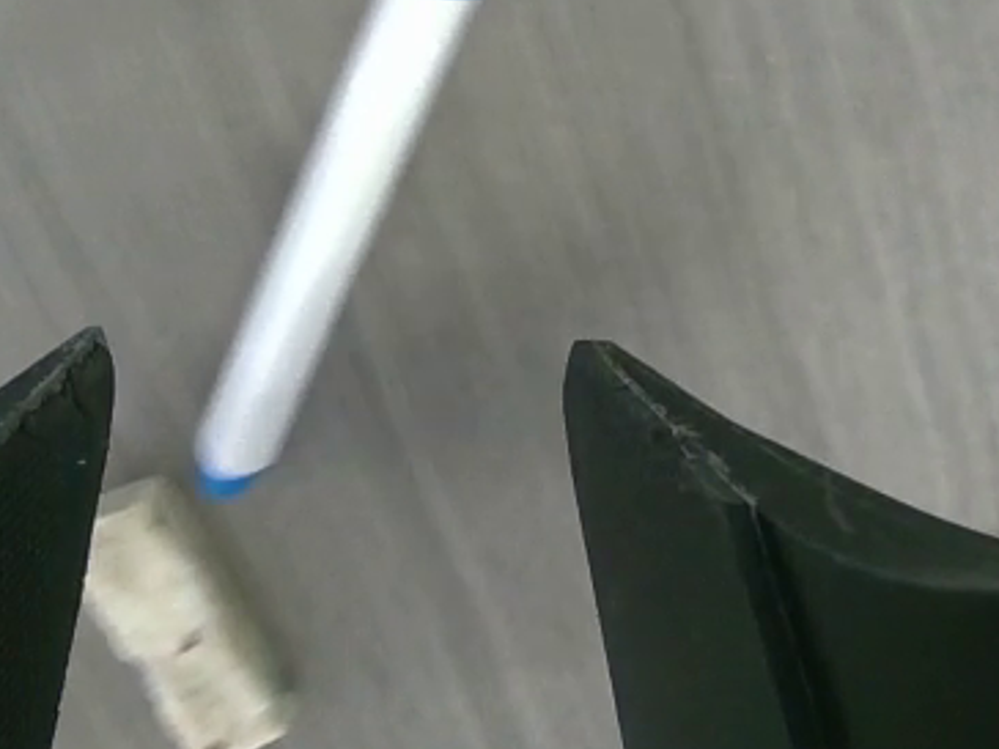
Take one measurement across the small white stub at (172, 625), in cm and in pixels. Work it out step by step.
Real size: about 2.4 cm
Opposite edges: (120, 655), (240, 589)
Size in pixels = sqrt((240 - 120)^2 + (655 - 589)^2) = 137 px
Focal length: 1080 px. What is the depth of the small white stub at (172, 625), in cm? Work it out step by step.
Distance = focal length * real size / size in pixels = 1080 * 2.4 / 137 = 18.9 cm
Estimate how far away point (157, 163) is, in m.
0.174
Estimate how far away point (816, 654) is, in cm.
7.2
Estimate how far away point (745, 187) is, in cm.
15.7
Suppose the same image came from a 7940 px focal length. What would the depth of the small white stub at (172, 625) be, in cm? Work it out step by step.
Distance = focal length * real size / size in pixels = 7940 * 2.4 / 137 = 139.1 cm
